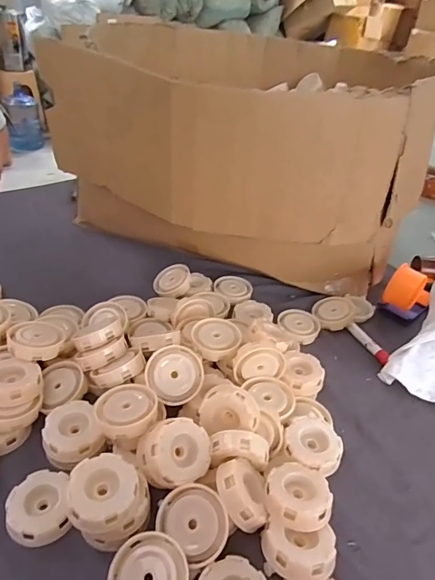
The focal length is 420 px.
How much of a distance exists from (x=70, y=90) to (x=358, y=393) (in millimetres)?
628

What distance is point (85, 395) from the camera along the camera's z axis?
1.729 ft

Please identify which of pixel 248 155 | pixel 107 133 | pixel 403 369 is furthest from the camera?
pixel 107 133

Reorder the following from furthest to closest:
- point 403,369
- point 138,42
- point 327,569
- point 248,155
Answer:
point 138,42 → point 248,155 → point 403,369 → point 327,569

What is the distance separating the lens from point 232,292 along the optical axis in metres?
0.711

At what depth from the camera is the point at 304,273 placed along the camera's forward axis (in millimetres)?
762

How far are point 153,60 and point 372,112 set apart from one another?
66.8cm

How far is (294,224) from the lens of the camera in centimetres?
65.4

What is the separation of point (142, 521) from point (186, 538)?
0.045m

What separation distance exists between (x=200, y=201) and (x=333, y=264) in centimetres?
27.2

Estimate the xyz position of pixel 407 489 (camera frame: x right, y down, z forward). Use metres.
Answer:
(0.214, 0.224, 0.471)

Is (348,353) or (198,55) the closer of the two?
(348,353)

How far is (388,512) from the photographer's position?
1.469 feet

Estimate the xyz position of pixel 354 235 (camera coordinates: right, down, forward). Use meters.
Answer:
(0.218, -0.086, 0.666)

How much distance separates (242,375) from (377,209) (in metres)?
0.337

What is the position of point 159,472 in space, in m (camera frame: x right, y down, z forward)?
(-0.056, 0.178, 0.407)

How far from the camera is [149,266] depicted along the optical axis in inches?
30.82

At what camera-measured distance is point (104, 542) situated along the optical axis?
0.389 meters

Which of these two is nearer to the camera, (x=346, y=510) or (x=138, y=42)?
(x=346, y=510)

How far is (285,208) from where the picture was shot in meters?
0.642

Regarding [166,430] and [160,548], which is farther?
[166,430]

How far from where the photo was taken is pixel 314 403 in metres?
0.533

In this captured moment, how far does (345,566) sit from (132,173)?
0.598 m
